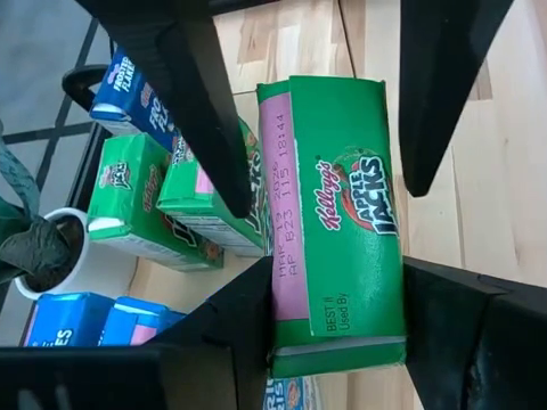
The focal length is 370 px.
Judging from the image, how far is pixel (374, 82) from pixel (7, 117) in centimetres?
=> 266.3 cm
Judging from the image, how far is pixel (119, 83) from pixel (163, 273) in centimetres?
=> 21.1 cm
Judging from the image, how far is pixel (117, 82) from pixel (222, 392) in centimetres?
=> 29.3 cm
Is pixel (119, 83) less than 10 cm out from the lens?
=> no
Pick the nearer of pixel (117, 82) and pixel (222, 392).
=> pixel (222, 392)
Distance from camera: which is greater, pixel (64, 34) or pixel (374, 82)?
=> pixel (64, 34)
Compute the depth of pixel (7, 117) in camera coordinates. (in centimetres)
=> 220.3 cm
